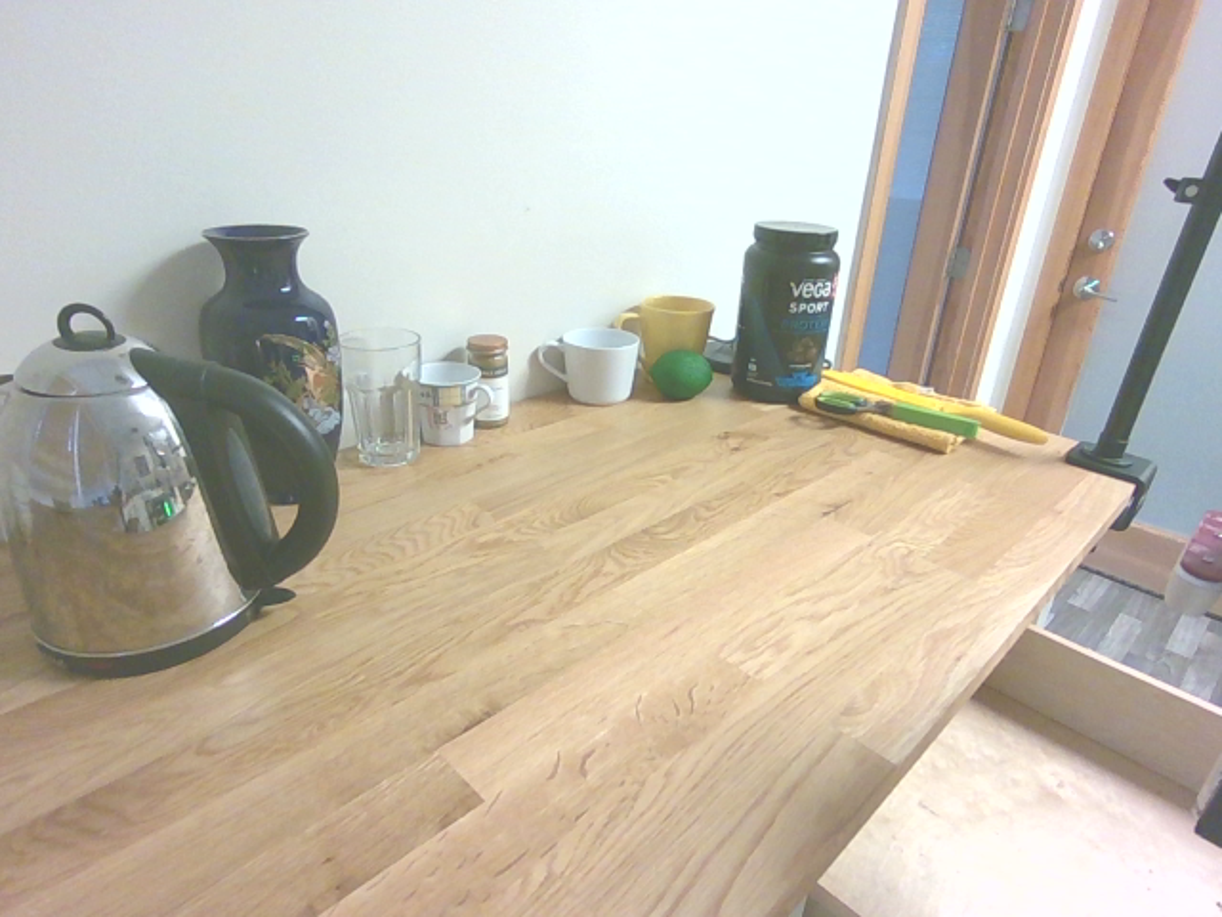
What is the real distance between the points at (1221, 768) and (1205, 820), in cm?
4.9
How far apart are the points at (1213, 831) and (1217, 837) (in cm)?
0.4
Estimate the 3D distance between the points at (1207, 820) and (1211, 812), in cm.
0.7
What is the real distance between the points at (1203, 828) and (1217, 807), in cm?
2.1
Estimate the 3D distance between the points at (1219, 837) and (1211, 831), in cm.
0.4
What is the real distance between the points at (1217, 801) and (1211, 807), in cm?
0.6
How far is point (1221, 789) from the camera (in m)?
0.43
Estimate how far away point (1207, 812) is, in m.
0.45
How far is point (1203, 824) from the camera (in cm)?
45.1
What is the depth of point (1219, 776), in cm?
48.1
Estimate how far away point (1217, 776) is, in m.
0.48
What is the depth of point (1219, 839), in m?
0.45
